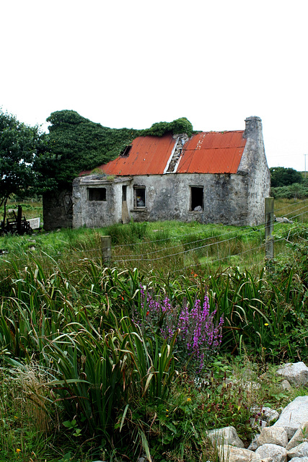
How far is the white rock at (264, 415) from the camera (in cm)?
353.3
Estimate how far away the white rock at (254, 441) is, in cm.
324.2
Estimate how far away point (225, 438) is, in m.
3.202
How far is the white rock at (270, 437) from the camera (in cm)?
315.8
